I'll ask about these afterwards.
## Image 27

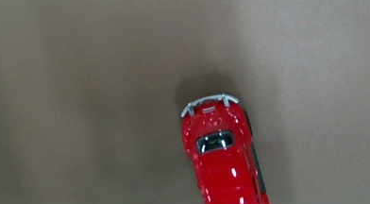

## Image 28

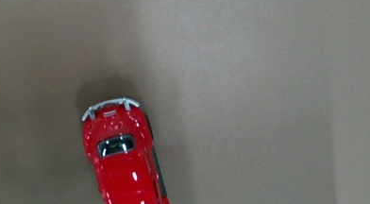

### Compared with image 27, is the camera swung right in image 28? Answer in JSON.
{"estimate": "yes"}

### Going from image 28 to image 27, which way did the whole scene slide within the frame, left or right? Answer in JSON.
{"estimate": "right"}

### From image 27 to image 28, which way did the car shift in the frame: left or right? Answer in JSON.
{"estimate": "left"}

